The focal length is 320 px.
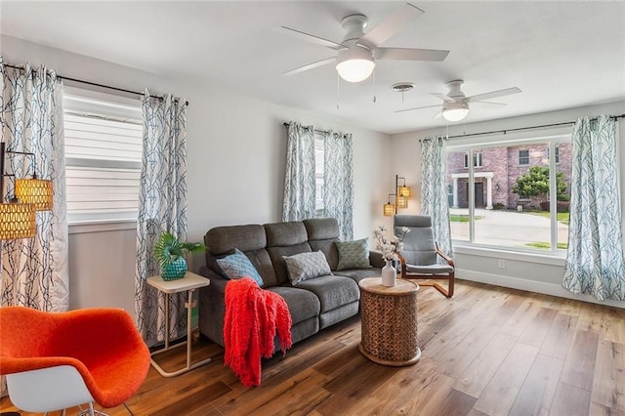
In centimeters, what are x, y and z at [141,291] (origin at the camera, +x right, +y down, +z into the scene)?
(-148, 72, 277)

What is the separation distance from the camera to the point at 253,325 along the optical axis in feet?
7.52

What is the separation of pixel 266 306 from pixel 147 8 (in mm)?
2076

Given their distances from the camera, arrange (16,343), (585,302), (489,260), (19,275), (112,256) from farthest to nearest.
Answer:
1. (489,260)
2. (585,302)
3. (112,256)
4. (19,275)
5. (16,343)

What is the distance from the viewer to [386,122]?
4.92 meters

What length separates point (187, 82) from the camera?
3.15 meters

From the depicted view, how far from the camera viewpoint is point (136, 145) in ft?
9.52

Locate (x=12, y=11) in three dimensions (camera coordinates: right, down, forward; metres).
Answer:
(-1.81, -1.18, 1.92)

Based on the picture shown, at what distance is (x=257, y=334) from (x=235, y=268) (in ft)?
2.35

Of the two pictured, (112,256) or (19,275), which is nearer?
(19,275)

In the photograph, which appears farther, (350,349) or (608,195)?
(608,195)

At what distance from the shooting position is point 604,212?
151 inches

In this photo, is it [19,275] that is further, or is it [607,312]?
[607,312]

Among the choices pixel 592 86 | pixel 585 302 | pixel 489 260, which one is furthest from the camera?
pixel 489 260

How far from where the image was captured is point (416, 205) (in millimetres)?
5543

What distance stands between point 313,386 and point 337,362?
362 mm

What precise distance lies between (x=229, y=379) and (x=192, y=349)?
687 millimetres

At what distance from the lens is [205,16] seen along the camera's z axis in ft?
6.52

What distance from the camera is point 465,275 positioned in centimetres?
506

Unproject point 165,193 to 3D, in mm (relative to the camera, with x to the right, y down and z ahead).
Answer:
(-1324, -128, 2881)

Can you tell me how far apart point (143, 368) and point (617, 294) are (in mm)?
4967

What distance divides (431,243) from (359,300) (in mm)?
1882

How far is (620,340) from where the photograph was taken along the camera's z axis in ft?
9.77
